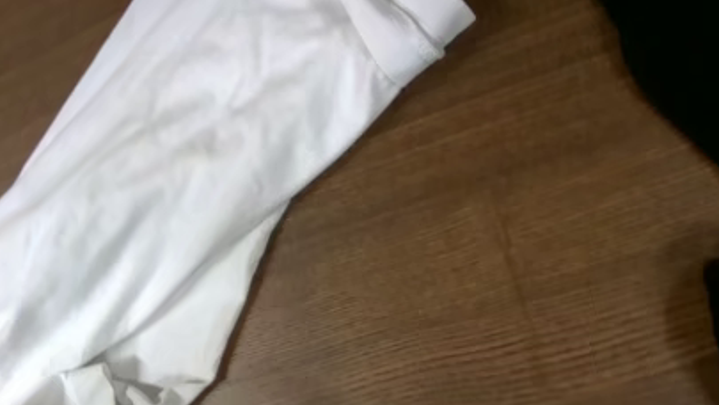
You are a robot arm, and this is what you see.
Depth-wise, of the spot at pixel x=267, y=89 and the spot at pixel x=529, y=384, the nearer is the spot at pixel x=529, y=384.
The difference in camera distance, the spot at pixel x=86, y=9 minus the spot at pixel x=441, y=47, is 9.3 centimetres.
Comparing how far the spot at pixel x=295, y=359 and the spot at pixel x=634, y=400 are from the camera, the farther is the spot at pixel x=295, y=359.
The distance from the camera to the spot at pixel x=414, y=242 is 28.2 centimetres.
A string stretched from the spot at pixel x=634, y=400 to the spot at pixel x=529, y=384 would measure 4.4 centimetres.
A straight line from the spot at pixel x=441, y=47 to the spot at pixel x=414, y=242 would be 9.3 centimetres long.
